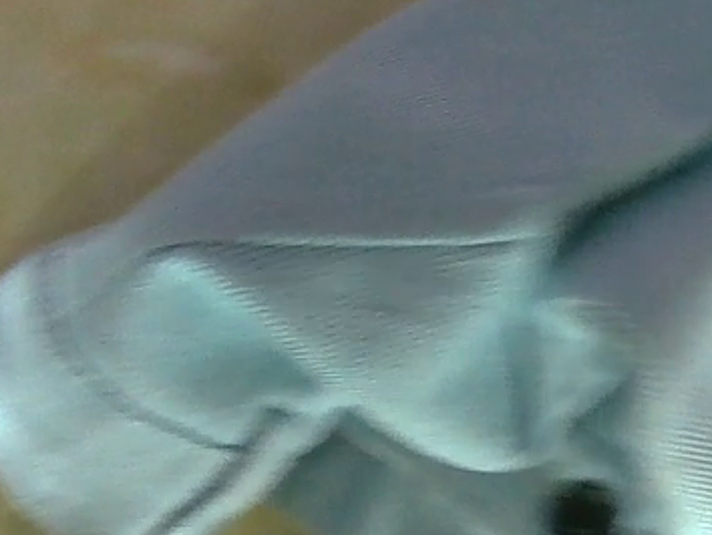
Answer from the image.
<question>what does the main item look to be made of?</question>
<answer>It looks like woven or knitted cloth.</answer>
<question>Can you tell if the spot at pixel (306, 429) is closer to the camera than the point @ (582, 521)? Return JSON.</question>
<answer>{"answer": true}</answer>
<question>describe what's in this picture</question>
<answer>A blurry close-up of rumpled pale blue-grey fabric with seams and folds, lying on a brownish-tan surface, with a small dark spot near the bottom right.</answer>
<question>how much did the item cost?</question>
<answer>Can't tell from a photo.</answer>
